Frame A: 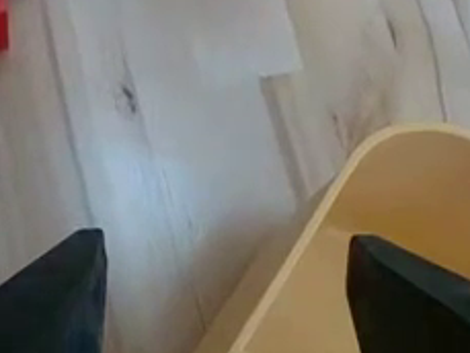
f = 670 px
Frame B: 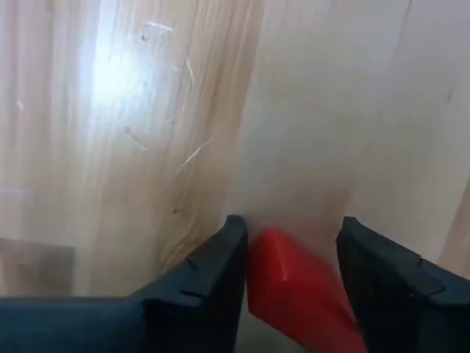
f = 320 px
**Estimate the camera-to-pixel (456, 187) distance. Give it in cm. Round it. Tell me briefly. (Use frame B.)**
The camera is 10cm from pixel (456, 187).

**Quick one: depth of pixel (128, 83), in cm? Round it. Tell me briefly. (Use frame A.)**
Around 24cm.

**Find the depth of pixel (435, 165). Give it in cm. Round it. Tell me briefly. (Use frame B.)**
Roughly 10cm from the viewpoint.

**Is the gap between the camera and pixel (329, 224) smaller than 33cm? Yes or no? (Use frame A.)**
Yes.

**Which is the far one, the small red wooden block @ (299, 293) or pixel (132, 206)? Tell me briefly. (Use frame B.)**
The more distant is pixel (132, 206).

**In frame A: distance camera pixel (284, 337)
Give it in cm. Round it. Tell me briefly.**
Pixel (284, 337) sits about 24cm away.

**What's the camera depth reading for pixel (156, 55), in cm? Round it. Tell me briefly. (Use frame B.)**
Roughly 9cm from the viewpoint.

